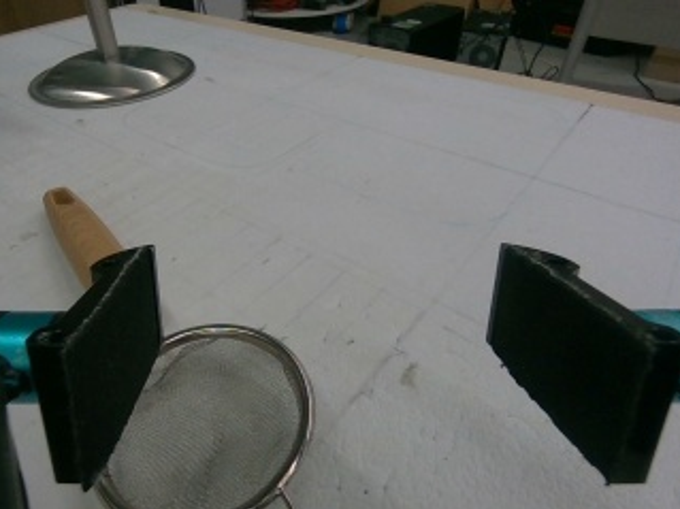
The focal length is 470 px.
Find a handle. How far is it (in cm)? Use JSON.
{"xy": [86, 239], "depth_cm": 20.5}
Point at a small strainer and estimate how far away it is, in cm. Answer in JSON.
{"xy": [216, 437], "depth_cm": 15.1}
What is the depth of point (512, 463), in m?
0.14
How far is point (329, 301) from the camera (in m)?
0.20
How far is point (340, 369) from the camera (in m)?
0.17
